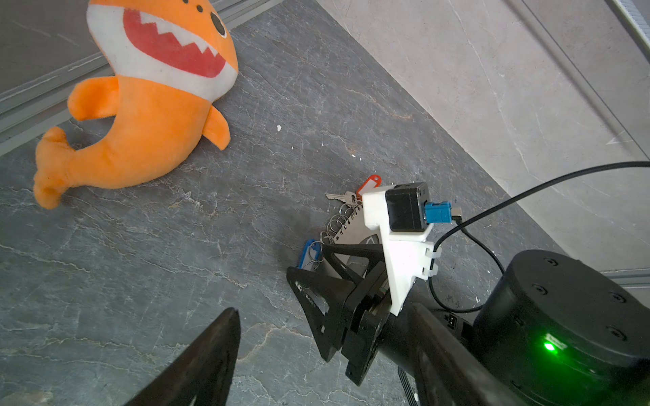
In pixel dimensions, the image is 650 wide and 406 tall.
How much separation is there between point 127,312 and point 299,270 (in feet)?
0.486

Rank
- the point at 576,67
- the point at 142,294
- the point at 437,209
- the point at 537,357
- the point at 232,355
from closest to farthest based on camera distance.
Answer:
1. the point at 232,355
2. the point at 537,357
3. the point at 437,209
4. the point at 142,294
5. the point at 576,67

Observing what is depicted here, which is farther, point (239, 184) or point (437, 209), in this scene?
point (239, 184)

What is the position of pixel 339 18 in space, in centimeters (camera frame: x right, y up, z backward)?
(3.3, 37.5, -52.4)

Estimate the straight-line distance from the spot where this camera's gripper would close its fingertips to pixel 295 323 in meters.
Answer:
0.181

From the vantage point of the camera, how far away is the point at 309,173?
33.0cm

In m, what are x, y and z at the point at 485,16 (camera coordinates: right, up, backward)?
(0.301, 0.307, -0.423)

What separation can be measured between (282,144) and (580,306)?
30.7 cm

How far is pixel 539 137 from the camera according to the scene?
1.704ft

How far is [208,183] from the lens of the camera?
0.260 meters

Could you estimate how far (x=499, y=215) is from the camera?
0.549 metres

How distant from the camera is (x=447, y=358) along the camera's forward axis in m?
0.068

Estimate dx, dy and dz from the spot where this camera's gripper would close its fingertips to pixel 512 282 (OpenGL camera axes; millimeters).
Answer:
(105, 4, -32)

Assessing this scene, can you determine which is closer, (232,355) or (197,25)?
(232,355)

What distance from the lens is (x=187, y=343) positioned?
20.4cm

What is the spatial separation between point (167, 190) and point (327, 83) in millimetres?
311

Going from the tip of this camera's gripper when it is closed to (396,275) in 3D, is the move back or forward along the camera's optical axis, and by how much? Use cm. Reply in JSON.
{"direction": "forward", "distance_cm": 7.7}

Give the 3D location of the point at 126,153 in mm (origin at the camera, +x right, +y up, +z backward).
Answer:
(-174, 31, -198)

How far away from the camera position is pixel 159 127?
0.210 metres

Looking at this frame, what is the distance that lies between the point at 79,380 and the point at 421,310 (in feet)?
0.818

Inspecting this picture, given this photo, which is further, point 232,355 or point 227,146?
point 227,146

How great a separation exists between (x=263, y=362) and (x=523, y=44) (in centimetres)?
63.8

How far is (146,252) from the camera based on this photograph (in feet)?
0.696

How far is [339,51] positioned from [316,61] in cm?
7.7

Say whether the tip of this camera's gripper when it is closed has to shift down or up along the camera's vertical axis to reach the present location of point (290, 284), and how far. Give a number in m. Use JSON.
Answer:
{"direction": "down", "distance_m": 0.034}

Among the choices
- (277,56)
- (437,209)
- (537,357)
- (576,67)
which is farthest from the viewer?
(576,67)

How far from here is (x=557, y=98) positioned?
1.509ft
